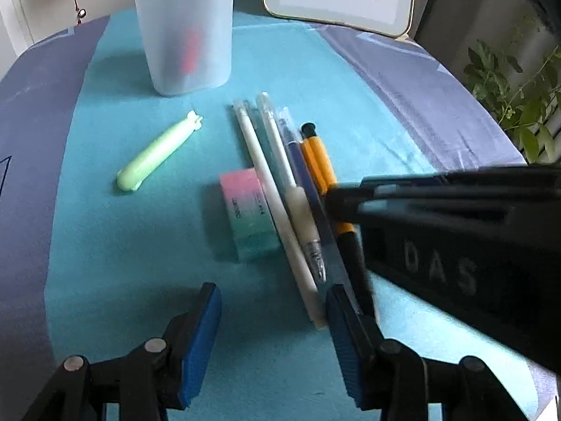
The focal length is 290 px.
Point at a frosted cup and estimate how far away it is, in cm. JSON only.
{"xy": [185, 31], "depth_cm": 14.9}
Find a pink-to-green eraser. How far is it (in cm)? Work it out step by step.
Pixel: (250, 215)
Edges: (228, 219), (268, 208)
Apparent size = √((268 − 228)² + (219 − 208)²) = 41 px
Actual size ≈ 1.9 cm
Depth = focal length × actual size ÷ apparent size = 290 × 1.9 ÷ 41 = 13.4 cm
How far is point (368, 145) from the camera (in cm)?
18.1
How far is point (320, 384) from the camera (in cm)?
10.7
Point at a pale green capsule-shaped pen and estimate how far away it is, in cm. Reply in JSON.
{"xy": [157, 150], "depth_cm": 15.3}
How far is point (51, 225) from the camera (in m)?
0.129
